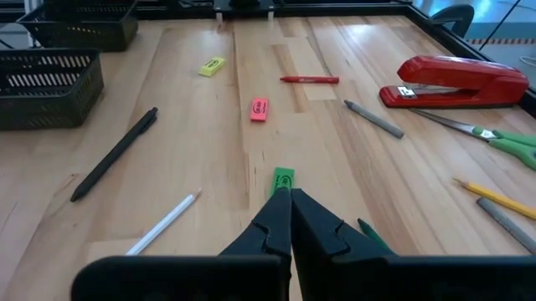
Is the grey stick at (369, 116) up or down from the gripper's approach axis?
Down.
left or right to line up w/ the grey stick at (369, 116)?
Right.
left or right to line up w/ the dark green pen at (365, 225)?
Right.
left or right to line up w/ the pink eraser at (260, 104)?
Left.
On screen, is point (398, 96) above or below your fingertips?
Above.
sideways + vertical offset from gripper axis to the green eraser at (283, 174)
Right 0.7 centimeters; down 6.2 centimeters.
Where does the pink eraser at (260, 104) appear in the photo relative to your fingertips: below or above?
Above.
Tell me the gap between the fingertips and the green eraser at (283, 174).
About 16.4 centimeters.
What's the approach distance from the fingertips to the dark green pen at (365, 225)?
About 10.4 centimeters.
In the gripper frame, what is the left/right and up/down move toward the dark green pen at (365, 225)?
Right 7.7 centimeters; down 8.8 centimeters.
